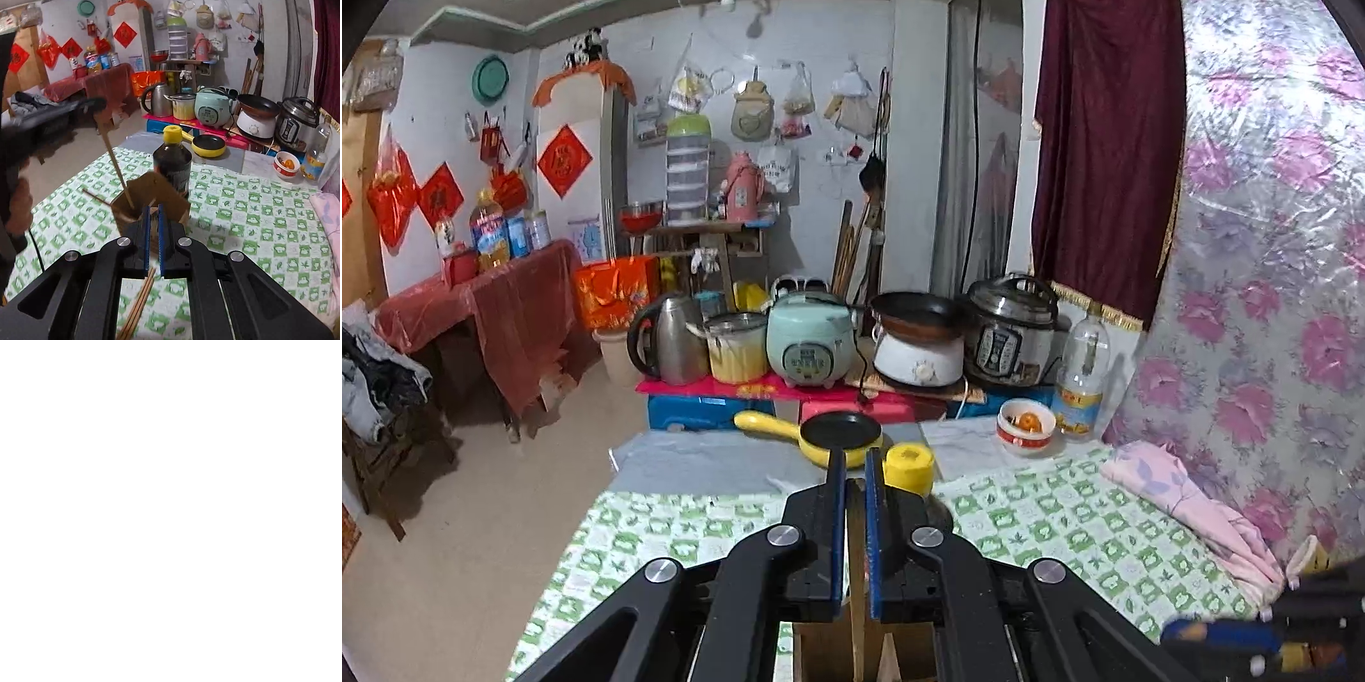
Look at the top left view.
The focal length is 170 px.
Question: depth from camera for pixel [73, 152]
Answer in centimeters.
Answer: 166.7 cm

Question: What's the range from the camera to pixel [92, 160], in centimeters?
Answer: 153.7 cm

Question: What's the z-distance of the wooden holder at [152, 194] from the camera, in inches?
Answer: 12.8 in

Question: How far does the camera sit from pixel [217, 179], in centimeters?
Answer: 57.6 cm

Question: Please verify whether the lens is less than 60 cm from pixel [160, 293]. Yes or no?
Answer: yes

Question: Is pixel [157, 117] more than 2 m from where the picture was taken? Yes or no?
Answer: no

